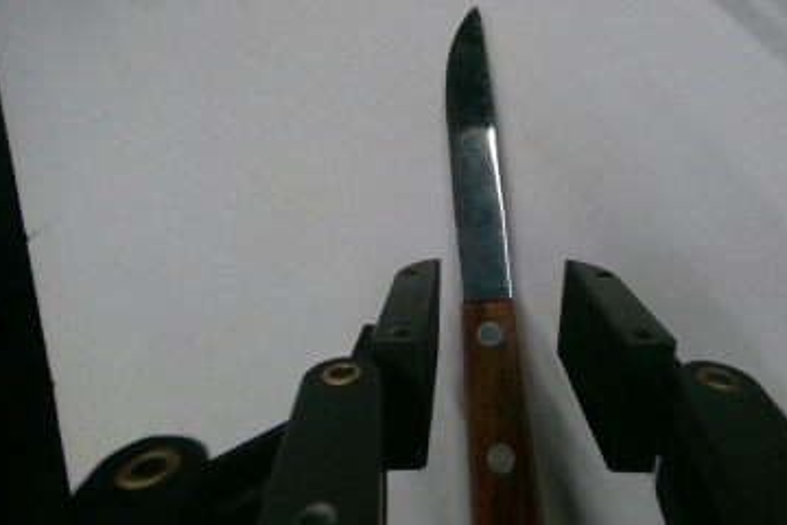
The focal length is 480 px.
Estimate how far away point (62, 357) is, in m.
0.129
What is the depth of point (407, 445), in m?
0.073
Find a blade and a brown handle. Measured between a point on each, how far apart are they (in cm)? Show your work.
Blade: at (484, 283), depth: about 12.2 cm
Brown handle: at (501, 456), depth: about 10.3 cm
Offset in the image plane: about 3.7 cm
Depth offset = 12.2 - 10.3 = 1.9 cm
Distance = sqrt(offset in the image plane^2 + depth offset^2) = sqrt(3.7^2 + 1.9^2) = 4.2 cm
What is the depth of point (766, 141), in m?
0.136
